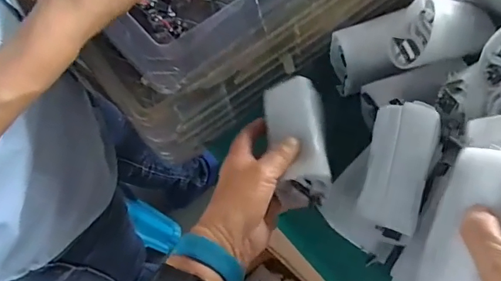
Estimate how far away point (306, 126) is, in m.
0.420
